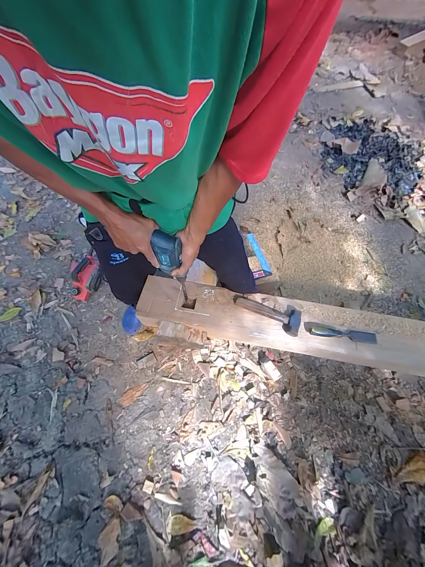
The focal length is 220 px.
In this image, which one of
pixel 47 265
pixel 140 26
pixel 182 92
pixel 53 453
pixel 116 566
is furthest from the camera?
pixel 47 265

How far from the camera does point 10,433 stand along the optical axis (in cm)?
94.3

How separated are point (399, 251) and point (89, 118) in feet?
5.566

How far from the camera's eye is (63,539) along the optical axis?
80.4cm

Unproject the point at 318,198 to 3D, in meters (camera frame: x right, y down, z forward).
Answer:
(0.738, -0.592, 1.517)

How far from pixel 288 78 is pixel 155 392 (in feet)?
3.700

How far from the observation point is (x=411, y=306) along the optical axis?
1172 millimetres

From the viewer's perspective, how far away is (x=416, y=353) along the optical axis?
72.1 cm

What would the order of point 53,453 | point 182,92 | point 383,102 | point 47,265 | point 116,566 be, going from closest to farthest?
point 182,92 → point 116,566 → point 53,453 → point 47,265 → point 383,102

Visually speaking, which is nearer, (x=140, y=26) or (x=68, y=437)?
(x=140, y=26)

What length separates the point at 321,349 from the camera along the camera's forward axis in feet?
2.400

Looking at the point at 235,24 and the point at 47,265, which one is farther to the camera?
the point at 47,265

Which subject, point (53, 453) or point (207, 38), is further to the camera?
point (53, 453)

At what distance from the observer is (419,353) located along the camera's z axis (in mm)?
719

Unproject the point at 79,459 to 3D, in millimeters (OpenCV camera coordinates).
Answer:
(-557, 740, 911)

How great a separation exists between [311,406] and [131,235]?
1048 millimetres

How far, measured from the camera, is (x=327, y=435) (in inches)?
36.78

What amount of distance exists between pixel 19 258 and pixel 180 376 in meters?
1.204

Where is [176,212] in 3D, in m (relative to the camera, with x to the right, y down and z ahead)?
(-0.077, -0.151, 0.462)

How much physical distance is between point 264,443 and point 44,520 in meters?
0.894

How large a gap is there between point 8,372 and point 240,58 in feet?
4.807

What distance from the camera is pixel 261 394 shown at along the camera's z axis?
101.2 cm

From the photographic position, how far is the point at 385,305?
3.873 feet
